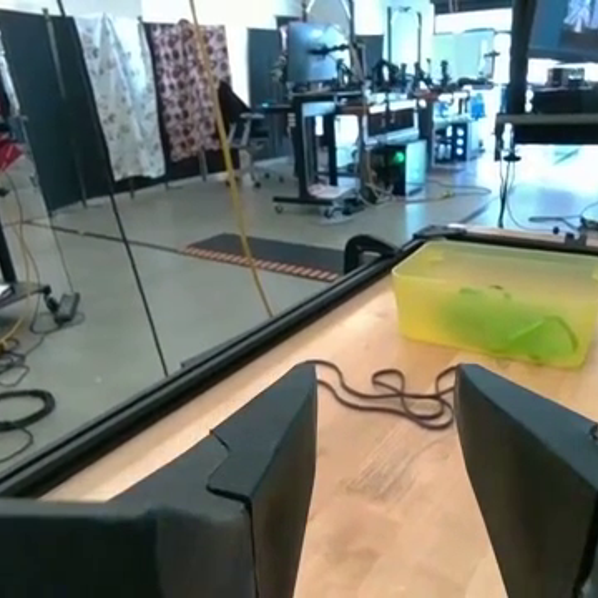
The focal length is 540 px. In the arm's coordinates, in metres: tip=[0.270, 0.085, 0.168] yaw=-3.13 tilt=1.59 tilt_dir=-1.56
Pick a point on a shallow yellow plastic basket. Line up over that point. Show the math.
Shallow yellow plastic basket: at (504, 301)
Spot straight below the gripper: below the image
Error right in the image ≈ 0.131 m
Error up in the image ≈ 0.344 m
Image right, in the arm's axes = (cos(yaw), sin(yaw)) = (cos(-3.13), sin(-3.13)) = (-1.000, -0.012)
Image up, in the arm's axes = (-sin(yaw), cos(yaw)) = (0.012, -1.000)
Move = error right × image right + error up × image up = 0.131 × (-1.000, -0.012) + 0.344 × (0.012, -1.000) = (-0.127, -0.346) m
New position = tip + move = (0.270, 0.085) + (-0.127, -0.346) = (0.143, -0.261) m
Distance to move = √((-0.127)² + (-0.346)²) = 0.369 m
Lined up before the move (within 0.02 m)? 0.369 ≥ 0.02, so no
